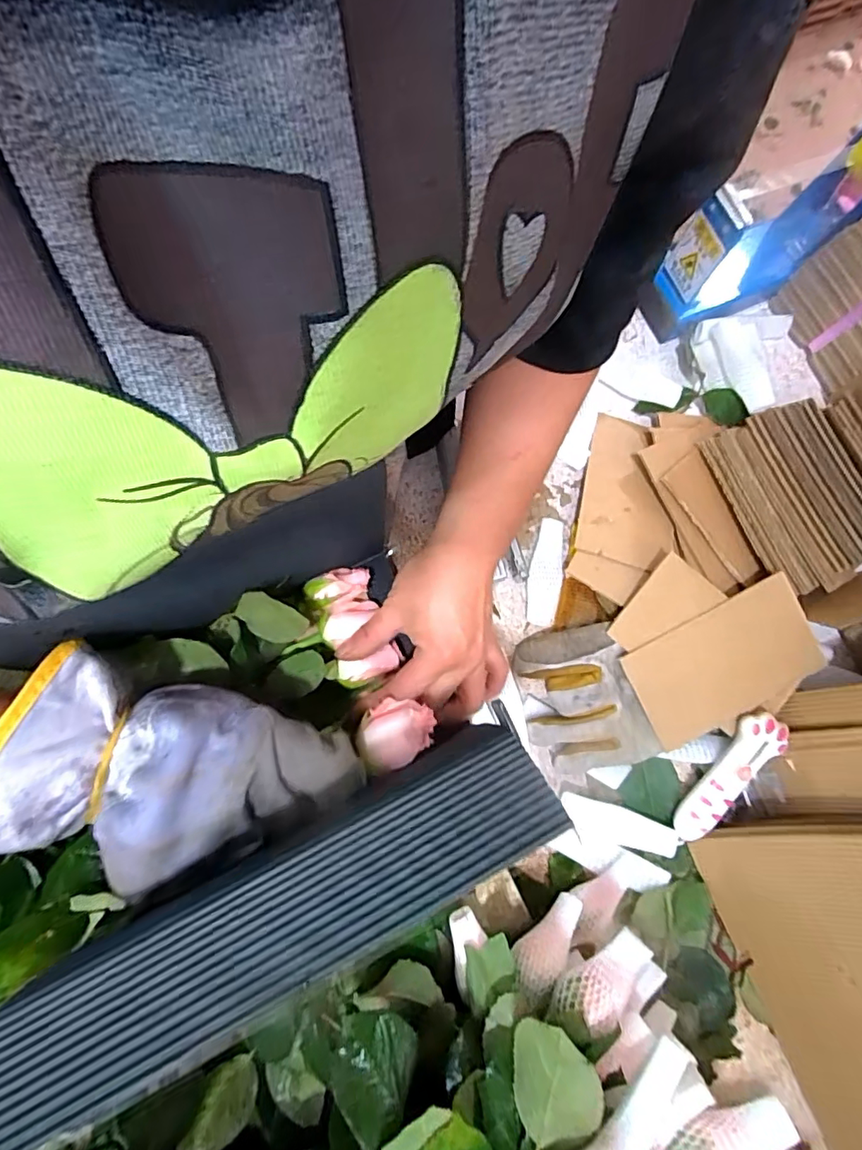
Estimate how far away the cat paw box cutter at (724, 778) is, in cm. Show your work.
Edge pixels: (777, 719), (675, 831)
Real size across the line of sight ~ 11.2 cm
Apparent size = sqrt((777 - 675)**2 + (831 - 719)**2) = 151 px
Focal length ~ 530 px
Distance = focal length * real size / apparent size = 530 * 11.2 / 151 = 39.3 cm
